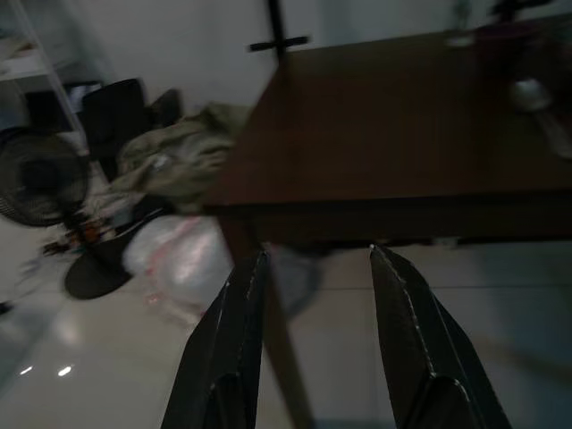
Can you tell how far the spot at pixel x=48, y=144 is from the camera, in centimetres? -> 117 centimetres
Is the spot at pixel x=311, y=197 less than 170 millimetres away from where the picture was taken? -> No
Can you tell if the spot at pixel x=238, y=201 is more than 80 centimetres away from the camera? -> No
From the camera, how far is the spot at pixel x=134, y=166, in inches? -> 50 inches
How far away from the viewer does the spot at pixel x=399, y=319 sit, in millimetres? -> 84 millimetres
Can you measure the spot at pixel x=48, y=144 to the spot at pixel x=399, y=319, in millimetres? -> 1376 millimetres
